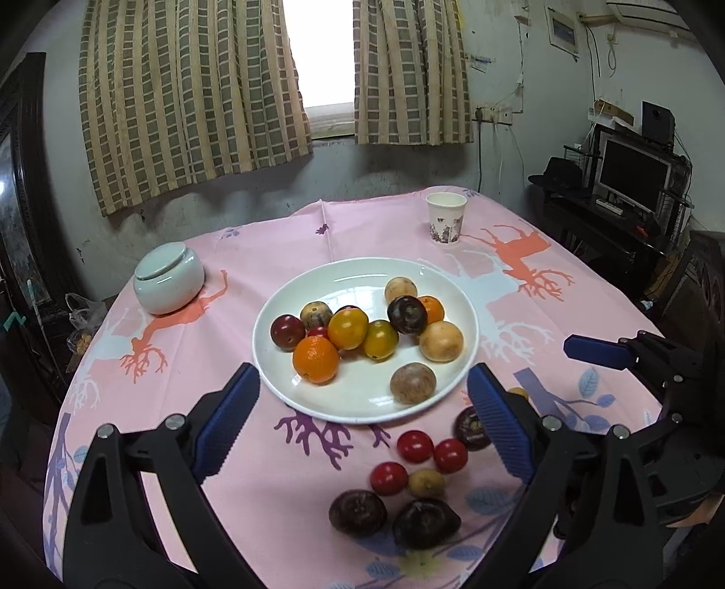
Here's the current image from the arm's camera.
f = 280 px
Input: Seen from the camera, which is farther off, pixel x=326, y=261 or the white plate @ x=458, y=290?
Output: Pixel x=326, y=261
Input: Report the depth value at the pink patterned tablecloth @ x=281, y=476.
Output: 0.194m
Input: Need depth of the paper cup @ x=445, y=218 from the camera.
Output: 0.432m
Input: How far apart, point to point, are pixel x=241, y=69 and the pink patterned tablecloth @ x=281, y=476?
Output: 1.021m
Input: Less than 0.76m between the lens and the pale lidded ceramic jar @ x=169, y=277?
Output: Yes
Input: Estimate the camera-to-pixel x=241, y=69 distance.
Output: 0.629m
